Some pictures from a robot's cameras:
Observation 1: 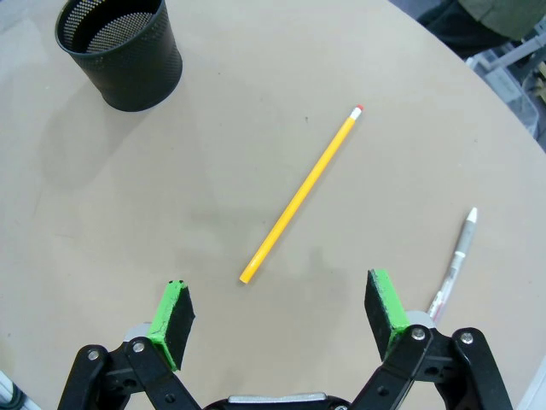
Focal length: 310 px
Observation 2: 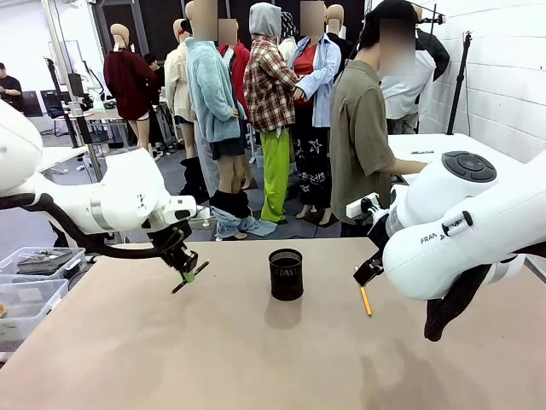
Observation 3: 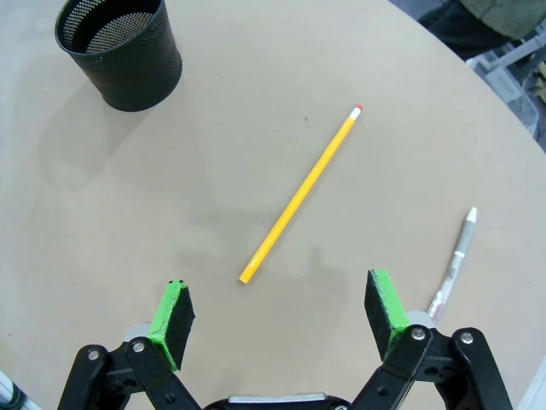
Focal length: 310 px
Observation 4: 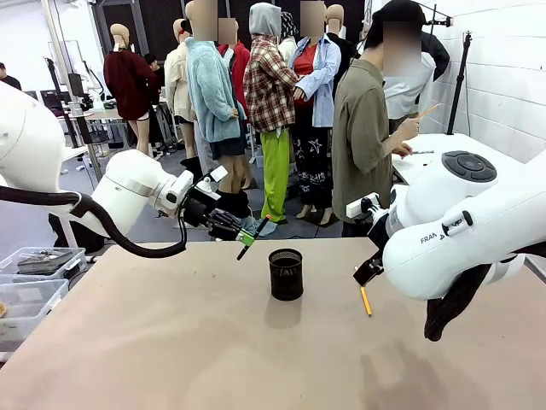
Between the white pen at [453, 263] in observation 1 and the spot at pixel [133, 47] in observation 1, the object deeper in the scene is the white pen at [453, 263] in observation 1.
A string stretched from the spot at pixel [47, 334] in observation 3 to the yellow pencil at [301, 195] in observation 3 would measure 0.26 m.
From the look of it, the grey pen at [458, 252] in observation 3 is 0.26 m from the camera.
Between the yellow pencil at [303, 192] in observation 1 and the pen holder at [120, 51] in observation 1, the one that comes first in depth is the pen holder.
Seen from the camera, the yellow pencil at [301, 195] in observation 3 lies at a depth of 0.25 m.
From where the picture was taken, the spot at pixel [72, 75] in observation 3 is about 0.23 m away.
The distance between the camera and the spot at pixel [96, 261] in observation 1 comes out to 0.22 m.
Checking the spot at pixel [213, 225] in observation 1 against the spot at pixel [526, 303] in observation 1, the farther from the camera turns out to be the spot at pixel [526, 303] in observation 1.
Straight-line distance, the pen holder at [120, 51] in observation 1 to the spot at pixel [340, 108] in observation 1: 0.19 m.
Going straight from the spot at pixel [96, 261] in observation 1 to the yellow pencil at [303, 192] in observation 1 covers 0.18 m.
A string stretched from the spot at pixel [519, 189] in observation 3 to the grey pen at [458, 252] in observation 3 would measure 0.14 m.
